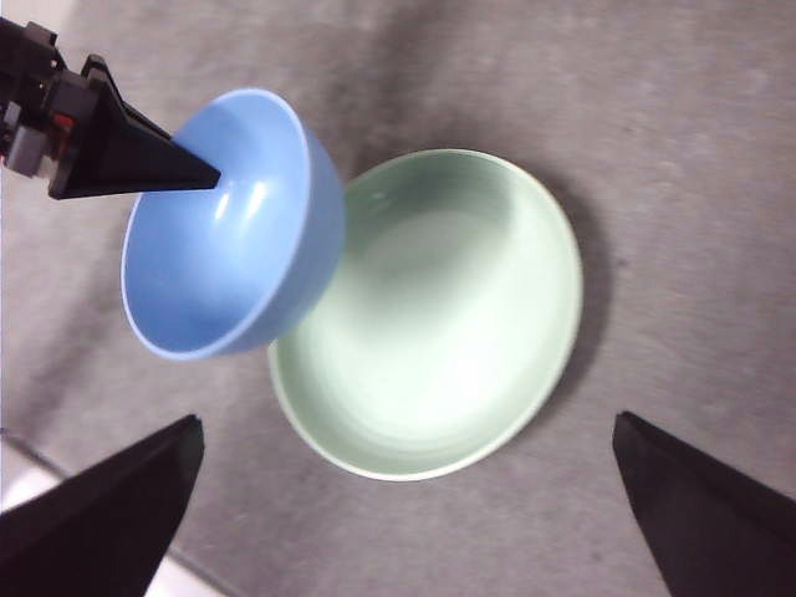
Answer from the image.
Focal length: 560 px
Operator: Horizontal direction for moving the green plate at pixel (432, 348) to the blue bowl at pixel (228, 261)? (left/right)
Robot: left
Operator: If the gripper moves 0.3 m forward, will its fingertips undershoot the green plate at pixel (432, 348)? Answer yes or no.
Robot: no
